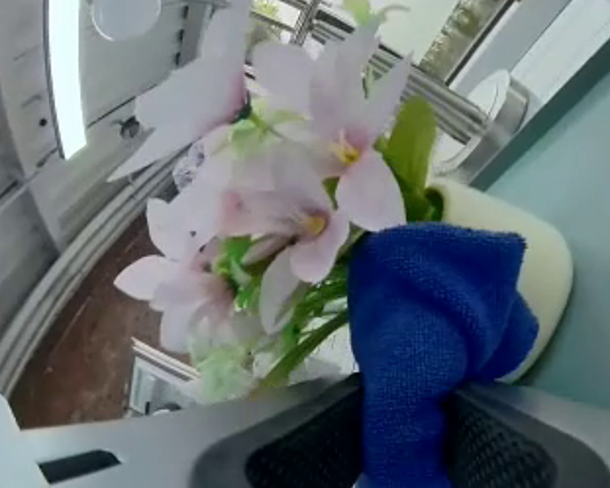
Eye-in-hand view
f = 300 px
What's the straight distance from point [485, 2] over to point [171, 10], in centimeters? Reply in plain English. Going straight from point [485, 2] to point [171, 10] covers 272.4 centimeters.
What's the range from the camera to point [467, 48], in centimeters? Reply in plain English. The range from the camera to point [467, 48] is 207.9 centimeters.
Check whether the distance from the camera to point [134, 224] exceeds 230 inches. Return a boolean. False
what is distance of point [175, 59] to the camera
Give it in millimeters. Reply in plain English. From the viewpoint of this photo, point [175, 59] is 2794 millimeters away.
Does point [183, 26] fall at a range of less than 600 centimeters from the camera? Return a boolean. True
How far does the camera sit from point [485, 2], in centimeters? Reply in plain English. The distance between the lens and point [485, 2] is 175.0 centimeters.
